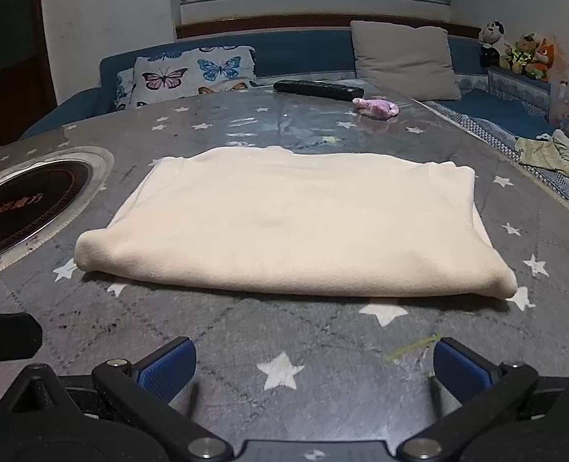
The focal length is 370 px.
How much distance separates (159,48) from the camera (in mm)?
1717

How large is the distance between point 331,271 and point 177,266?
0.299ft

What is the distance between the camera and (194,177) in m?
0.291

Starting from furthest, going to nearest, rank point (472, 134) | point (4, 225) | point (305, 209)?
point (472, 134)
point (4, 225)
point (305, 209)

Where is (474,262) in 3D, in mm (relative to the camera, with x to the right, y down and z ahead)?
(102, 16, 180)

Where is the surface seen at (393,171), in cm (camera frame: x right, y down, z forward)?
(8.4, -4.7, 27.7)

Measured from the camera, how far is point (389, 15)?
7.464 ft

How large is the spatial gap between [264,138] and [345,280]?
0.276 m

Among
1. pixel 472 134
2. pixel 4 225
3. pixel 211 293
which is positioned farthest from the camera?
pixel 472 134

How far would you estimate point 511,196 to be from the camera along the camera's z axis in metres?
0.292

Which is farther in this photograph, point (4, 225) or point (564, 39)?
point (564, 39)

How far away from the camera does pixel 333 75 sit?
74.46 inches

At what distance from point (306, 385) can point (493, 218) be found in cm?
20.8

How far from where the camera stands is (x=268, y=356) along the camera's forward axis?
0.576ft

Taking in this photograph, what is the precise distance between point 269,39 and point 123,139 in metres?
1.535

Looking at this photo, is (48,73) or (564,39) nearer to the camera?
(564,39)

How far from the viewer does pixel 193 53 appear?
159.9cm

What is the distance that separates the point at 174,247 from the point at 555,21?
7.460 ft

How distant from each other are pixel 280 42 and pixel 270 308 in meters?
1.874

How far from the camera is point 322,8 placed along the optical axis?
2.231 m

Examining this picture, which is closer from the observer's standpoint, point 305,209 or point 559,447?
point 559,447

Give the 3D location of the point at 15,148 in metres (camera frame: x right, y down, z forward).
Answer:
(-0.531, -0.169, 0.568)
